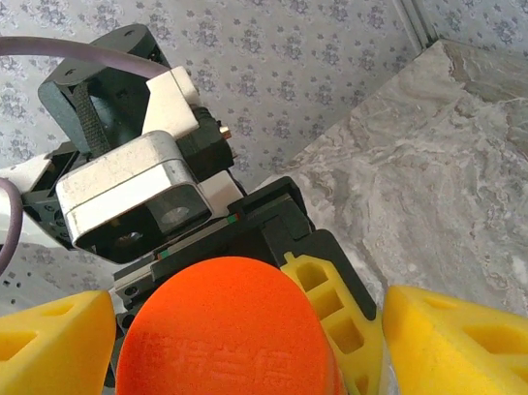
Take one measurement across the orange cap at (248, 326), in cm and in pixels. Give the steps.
Actual size ≈ 4.6 cm
Opposite edges: (131, 326), (320, 326)
Size in pixels = 320 - 131 = 189 px
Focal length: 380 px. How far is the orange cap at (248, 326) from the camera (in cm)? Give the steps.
Distance from the camera = focal length × actual size / size in pixels = 380 × 4.6 / 189 = 9.2 cm
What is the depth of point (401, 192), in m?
0.57
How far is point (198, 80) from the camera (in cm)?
73.4
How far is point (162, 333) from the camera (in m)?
0.09
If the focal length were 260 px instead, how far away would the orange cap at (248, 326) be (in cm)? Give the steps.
Distance from the camera = focal length × actual size / size in pixels = 260 × 4.6 / 189 = 6.3 cm
